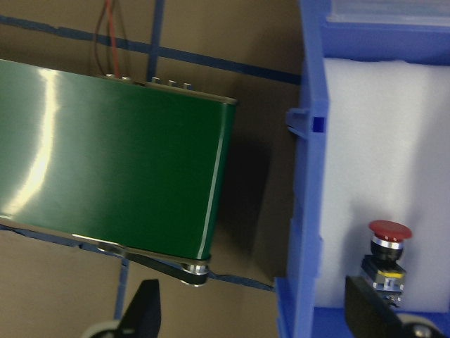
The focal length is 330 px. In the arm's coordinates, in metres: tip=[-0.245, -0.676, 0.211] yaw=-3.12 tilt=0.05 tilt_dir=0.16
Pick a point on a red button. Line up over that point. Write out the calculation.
Red button: at (388, 230)
Going straight down, the gripper lands at: (247, 197)
Gap right in the image: about 0.133 m
Gap up in the image: about -0.022 m
Image right, in the arm's axes = (cos(yaw), sin(yaw)) = (cos(-3.12), sin(-3.12)) = (-1.000, -0.022)
Image up, in the arm's axes = (-sin(yaw), cos(yaw)) = (0.022, -1.000)
Move = gap right * image right + gap up * image up = 0.133 * (-1.000, -0.022) + (-0.022) * (0.022, -1.000) = (-0.133, 0.019) m
New position = tip + move = (-0.245, -0.676) + (-0.133, 0.019) = (-0.378, -0.657) m
Length of the move = sqrt((-0.133)^2 + 0.019^2) = 0.134 m
Lined up to begin with (within 0.02 m)? 0.134 >= 0.02, so no
